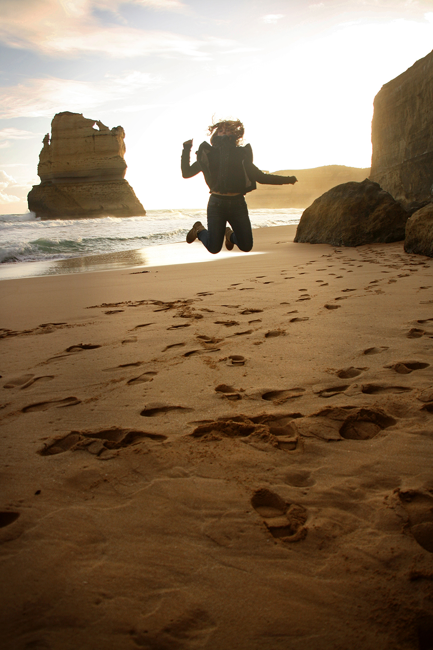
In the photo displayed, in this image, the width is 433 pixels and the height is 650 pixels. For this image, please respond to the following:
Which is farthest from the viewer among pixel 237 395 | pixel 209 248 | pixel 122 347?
pixel 209 248

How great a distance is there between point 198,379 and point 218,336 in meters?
0.72

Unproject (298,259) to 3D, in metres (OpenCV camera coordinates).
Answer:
(1.40, -1.11, 6.60)

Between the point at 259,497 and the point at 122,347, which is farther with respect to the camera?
the point at 122,347

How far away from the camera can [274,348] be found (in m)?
2.42

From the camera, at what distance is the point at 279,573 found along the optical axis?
0.99 m

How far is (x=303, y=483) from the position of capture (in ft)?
4.26

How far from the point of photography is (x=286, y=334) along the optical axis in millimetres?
2662

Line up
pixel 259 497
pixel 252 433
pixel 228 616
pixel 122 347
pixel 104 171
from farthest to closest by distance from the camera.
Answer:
pixel 104 171, pixel 122 347, pixel 252 433, pixel 259 497, pixel 228 616

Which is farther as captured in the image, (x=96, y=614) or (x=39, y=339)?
(x=39, y=339)

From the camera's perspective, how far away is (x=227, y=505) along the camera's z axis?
3.96 feet

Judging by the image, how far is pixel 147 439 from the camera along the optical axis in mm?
1556

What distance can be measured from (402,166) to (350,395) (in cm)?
1925

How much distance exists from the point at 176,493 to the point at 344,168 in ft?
245

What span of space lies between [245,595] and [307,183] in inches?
2902

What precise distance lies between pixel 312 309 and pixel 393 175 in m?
18.5

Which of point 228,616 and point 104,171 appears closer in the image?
point 228,616

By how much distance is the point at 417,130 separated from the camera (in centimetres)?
1634

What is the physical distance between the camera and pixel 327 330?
2.68 m

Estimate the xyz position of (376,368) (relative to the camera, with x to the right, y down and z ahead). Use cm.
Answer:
(85, 23, 205)

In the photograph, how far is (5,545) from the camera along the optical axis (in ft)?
3.53

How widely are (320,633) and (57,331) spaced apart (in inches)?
108

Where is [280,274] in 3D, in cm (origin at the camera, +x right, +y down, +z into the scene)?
(84, -66, 510)
